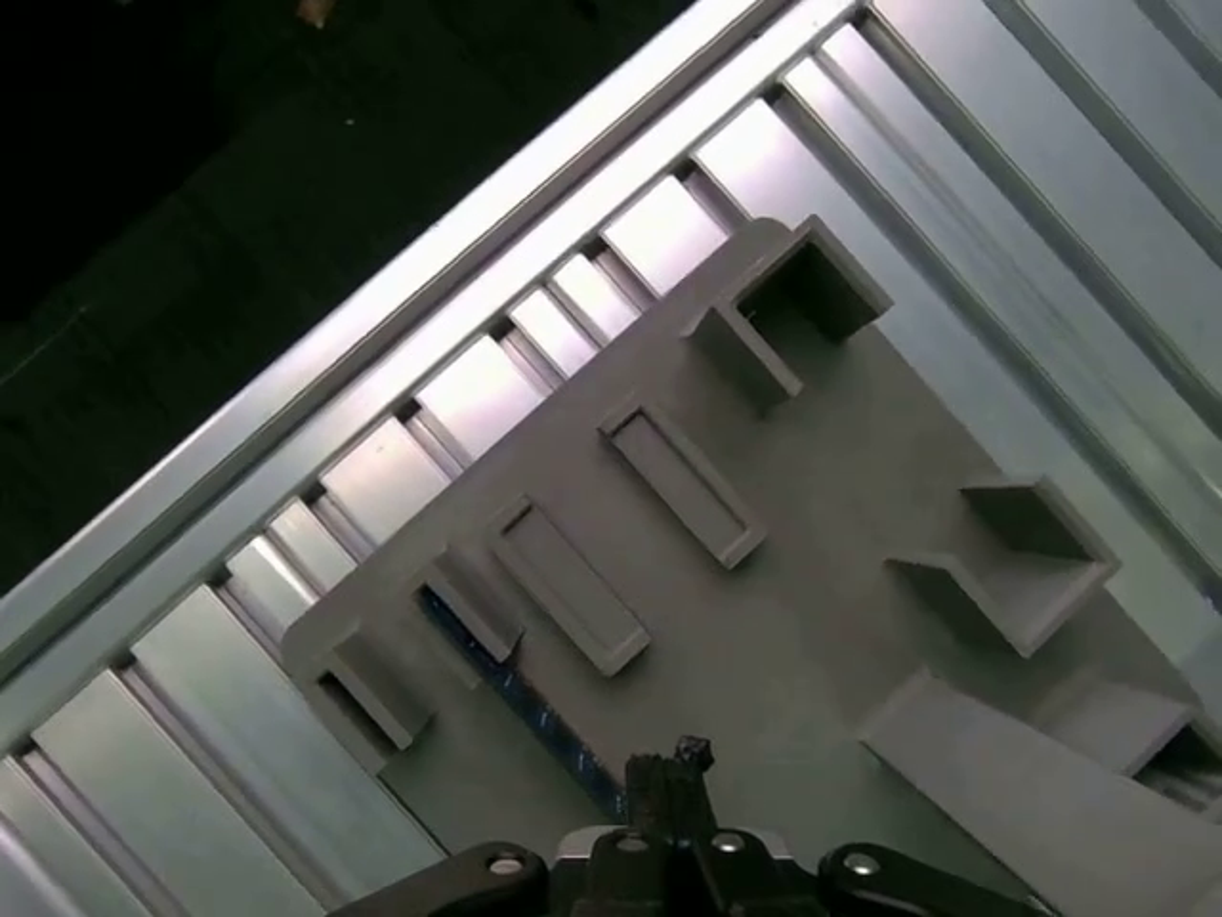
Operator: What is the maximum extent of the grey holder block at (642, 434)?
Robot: ~5.6 centimetres
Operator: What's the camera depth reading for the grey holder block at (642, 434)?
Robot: ~22.6 centimetres
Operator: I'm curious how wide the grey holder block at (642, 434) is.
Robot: ~1.8 centimetres
